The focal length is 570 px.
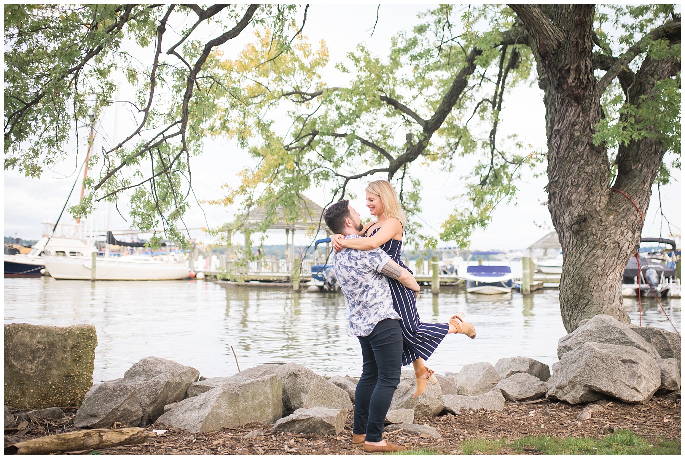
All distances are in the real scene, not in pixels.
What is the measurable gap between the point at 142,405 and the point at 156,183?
297cm

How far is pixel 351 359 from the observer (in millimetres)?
11422

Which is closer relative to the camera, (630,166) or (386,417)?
(386,417)

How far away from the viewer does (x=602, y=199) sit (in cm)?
698

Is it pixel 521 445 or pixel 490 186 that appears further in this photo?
pixel 490 186

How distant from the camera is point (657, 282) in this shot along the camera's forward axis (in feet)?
91.5

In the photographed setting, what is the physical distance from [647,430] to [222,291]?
31.7m

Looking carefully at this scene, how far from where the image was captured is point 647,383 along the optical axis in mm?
5195

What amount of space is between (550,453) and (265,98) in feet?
31.9

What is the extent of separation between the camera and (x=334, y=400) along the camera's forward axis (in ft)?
17.6

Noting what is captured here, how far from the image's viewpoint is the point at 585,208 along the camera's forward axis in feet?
22.9

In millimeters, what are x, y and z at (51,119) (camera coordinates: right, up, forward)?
(-2976, 1121, 5836)

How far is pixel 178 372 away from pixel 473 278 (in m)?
28.5

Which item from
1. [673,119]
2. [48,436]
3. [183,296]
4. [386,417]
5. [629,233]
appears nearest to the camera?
[48,436]

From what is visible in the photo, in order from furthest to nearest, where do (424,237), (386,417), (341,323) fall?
(341,323), (424,237), (386,417)

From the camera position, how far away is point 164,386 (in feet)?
18.0

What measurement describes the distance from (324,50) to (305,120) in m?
2.58

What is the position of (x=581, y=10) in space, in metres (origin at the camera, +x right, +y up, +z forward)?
(2.64, 2.43, 6.32)

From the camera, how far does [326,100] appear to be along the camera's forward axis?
10.8 metres

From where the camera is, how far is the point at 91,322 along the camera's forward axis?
18188 millimetres

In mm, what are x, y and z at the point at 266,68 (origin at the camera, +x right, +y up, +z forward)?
(-1620, 3460, 12234)

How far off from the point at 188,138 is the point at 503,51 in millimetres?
5284

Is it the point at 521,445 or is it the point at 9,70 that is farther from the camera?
the point at 9,70
